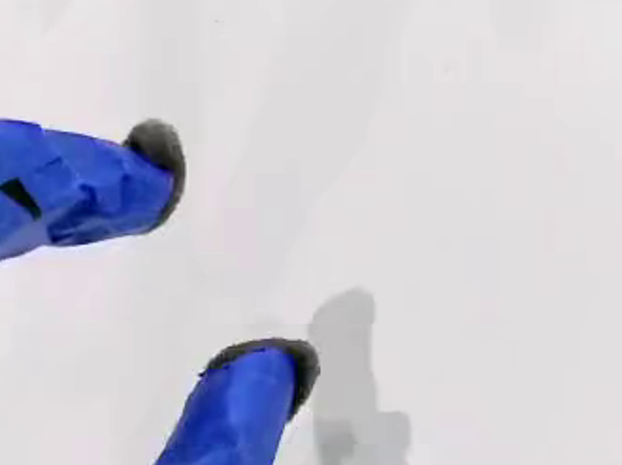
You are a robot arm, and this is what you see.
Estimate the camera's range to the point at (368, 373). [cm] Use a full sentence. The point at (368, 373) is at a depth of 15.6 centimeters.
Identify whichever of the point at (353, 375) and the point at (221, 16) lies farther from the camera. Use a full sentence. Seen from the camera, of the point at (353, 375) and the point at (221, 16) the further one is the point at (221, 16).
Q: distance between the point at (249, 187) and the point at (545, 157) (cm)? Use a full sentence. The direct distance between the point at (249, 187) and the point at (545, 157) works out to 8.2 centimeters.
